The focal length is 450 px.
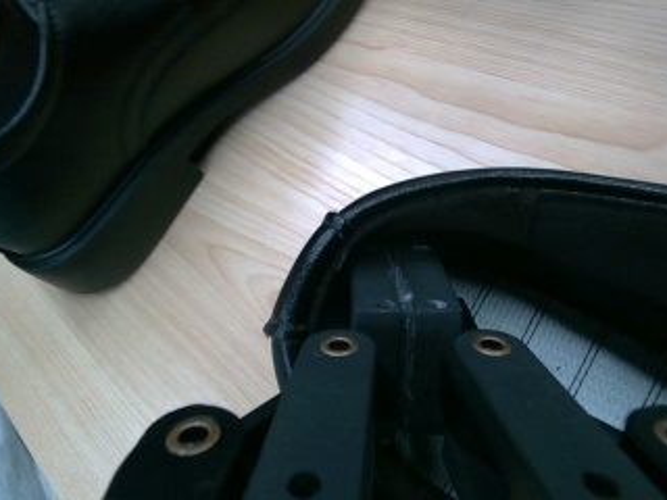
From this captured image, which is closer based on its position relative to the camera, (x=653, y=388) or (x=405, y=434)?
(x=405, y=434)

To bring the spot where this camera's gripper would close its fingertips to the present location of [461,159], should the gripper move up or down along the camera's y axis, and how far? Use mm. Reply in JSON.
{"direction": "up", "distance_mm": 43}

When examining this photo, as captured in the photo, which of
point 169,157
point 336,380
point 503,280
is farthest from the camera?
point 169,157

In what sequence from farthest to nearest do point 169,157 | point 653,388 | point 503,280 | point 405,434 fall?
point 169,157 > point 503,280 > point 653,388 > point 405,434

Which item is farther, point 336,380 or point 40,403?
point 40,403

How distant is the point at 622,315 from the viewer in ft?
0.390

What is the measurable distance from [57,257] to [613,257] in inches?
8.53

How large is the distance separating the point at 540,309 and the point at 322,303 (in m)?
0.079

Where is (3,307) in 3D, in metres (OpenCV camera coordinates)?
(-0.192, 0.033, 0.270)

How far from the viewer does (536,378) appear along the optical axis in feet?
0.205

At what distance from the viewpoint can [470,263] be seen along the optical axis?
0.146 metres

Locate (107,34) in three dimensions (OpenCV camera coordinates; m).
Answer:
(-0.084, -0.081, 0.171)

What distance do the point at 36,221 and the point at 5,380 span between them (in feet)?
0.357

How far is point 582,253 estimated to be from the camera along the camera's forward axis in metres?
0.107

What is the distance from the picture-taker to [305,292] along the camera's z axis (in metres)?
0.098

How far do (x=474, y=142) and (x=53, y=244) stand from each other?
18.7 cm

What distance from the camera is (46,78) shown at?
0.164 m

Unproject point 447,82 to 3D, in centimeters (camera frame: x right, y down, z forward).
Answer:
(5.1, -7.5, 20.0)

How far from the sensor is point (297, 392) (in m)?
0.062

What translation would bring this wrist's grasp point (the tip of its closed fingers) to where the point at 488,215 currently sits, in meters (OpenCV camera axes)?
(0.025, -0.015, -0.002)

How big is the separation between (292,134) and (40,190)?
0.363ft

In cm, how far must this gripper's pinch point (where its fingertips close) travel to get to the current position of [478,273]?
5.9

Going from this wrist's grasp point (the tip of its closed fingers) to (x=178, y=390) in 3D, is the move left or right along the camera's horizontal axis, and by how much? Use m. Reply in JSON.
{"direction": "left", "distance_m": 0.080}

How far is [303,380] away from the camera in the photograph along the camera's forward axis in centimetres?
6.5

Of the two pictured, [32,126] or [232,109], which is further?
[232,109]

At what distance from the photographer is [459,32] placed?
0.680 ft

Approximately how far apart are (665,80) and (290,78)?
0.168 meters
